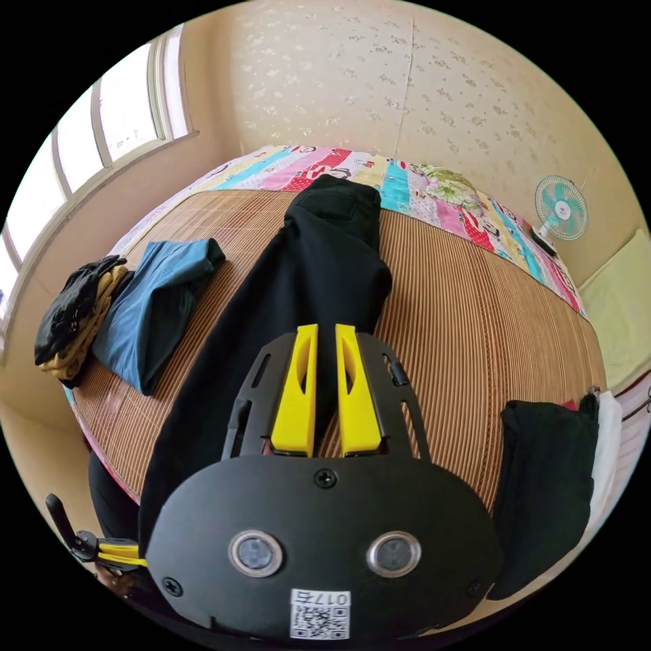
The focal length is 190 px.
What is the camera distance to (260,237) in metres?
0.356

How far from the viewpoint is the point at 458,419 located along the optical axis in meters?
0.203

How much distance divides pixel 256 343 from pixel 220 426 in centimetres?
10.4

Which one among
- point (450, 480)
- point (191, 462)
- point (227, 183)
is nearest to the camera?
point (450, 480)

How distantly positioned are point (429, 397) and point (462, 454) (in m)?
0.098

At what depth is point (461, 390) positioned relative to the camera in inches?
8.74

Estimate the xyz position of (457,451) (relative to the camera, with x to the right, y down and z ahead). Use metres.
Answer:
(0.178, 0.159, 0.183)

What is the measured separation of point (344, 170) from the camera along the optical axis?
1.942 ft

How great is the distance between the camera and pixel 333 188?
0.377 m

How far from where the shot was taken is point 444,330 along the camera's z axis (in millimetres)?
268

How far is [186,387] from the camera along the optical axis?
176 mm

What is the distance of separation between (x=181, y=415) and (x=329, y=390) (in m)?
0.172

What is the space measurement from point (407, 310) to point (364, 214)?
23.1cm

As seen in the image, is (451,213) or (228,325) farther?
(451,213)

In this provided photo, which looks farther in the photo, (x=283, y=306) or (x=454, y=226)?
(x=454, y=226)

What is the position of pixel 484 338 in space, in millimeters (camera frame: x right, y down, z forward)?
(283, 13, 262)

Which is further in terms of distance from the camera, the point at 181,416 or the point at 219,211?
the point at 219,211

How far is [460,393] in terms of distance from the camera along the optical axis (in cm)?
22.0

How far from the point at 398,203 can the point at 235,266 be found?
0.494 m

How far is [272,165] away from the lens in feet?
2.067

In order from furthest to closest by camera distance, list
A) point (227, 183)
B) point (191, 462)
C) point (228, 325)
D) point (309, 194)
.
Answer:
point (227, 183) > point (309, 194) > point (228, 325) > point (191, 462)

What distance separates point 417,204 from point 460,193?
1.200 feet

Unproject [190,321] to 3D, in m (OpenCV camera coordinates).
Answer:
(-0.212, -0.016, 0.257)
